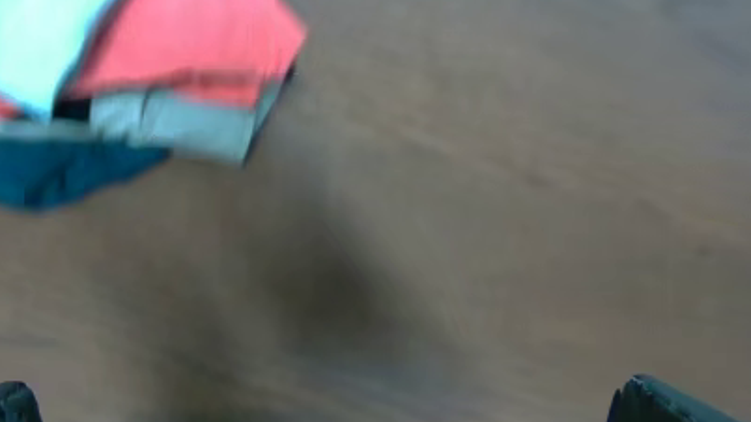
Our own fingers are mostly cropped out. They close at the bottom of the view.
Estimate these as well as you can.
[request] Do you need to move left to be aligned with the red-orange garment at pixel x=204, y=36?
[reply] yes
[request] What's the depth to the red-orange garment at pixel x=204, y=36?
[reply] approximately 305 mm
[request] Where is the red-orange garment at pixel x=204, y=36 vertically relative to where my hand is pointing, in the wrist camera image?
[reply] up by 10 mm
